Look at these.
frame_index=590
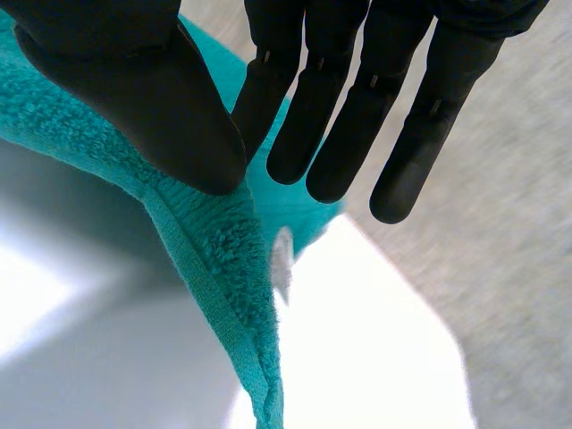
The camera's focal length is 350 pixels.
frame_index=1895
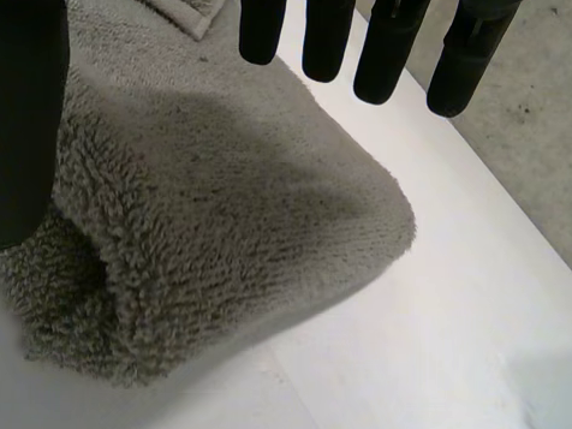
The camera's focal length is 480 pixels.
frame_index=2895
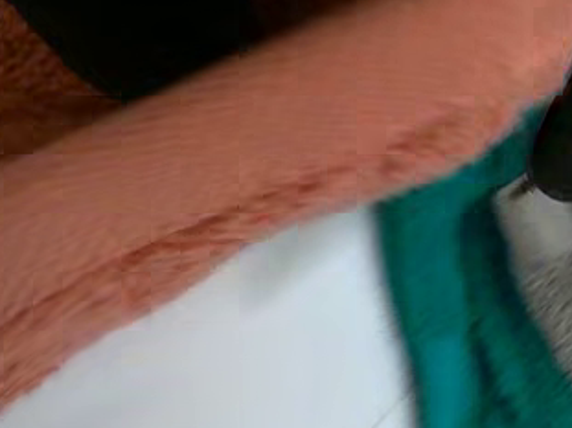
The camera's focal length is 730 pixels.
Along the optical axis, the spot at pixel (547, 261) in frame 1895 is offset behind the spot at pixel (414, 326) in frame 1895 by 289 mm.
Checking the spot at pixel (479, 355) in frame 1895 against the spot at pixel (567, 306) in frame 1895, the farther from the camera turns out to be the spot at pixel (567, 306) in frame 1895.
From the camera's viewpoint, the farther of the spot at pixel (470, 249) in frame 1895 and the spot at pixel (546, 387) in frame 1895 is the spot at pixel (470, 249) in frame 1895.
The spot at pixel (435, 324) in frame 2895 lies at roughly 221 mm from the camera.
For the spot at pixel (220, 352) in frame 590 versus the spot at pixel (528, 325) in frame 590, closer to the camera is the spot at pixel (220, 352) in frame 590.
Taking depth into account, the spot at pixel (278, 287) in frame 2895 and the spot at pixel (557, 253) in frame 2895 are 76 mm apart.
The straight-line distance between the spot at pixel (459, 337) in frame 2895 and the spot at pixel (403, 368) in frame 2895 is 24 mm.
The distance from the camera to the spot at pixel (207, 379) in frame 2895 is 184 mm.
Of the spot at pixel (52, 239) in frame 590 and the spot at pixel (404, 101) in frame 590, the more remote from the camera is the spot at pixel (404, 101) in frame 590.
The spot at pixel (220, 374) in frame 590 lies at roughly 207 mm from the camera.
